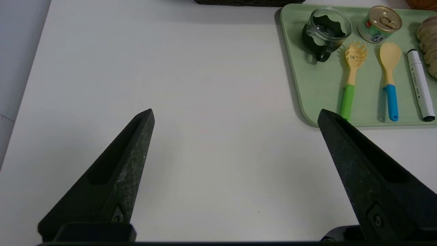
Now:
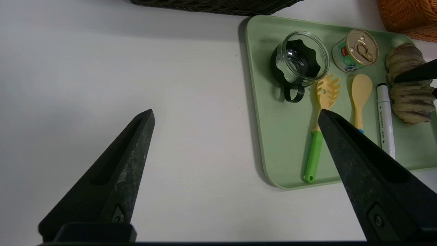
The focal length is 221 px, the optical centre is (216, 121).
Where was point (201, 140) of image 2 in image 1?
[250, 90]
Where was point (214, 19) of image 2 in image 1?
[256, 10]
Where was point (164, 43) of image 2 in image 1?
[220, 26]
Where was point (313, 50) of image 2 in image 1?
[338, 22]
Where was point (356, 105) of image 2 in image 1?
[386, 68]
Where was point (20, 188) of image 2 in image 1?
[129, 113]
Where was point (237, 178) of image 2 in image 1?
[280, 118]
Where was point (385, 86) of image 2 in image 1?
[416, 52]
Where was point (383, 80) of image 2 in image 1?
[413, 47]
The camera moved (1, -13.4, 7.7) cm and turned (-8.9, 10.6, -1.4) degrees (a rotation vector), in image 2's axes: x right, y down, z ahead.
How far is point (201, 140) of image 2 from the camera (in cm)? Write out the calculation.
Match in image 1: (250, 90)
Lens distortion: small
Corrected for the turn = (250, 90) rotated by (8.9, -10.6, 1.4) degrees = (210, 55)
Shift in y = 55 - 140 = -85 px
Pixels from centre = 55 - 121 = -66 px
Depth = (focal length × move down - pixels from centre × move ahead) / shift = (221 × (-13.4) - (-66) × 7.7) / (-85) = (-2961.4 - (-508.2)) / (-85) = -2453.2 / (-85) = 28.9 cm
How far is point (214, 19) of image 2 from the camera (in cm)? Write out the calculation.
Match in image 1: (256, 10)
Lens distortion: small
Corrected for the turn = (256, 10) rotated by (8.9, -10.6, 1.4) degrees = (220, -34)
Shift in y = -34 - 19 = -53 px
Pixels from centre = -34 - 121 = -155 px
Depth = (focal length × move down - pixels from centre × move ahead) / shift = (221 × (-13.4) - (-155) × 7.7) / (-53) = (-2961.4 - (-1193.5)) / (-53) = -1767.9 / (-53) = 33.4 cm
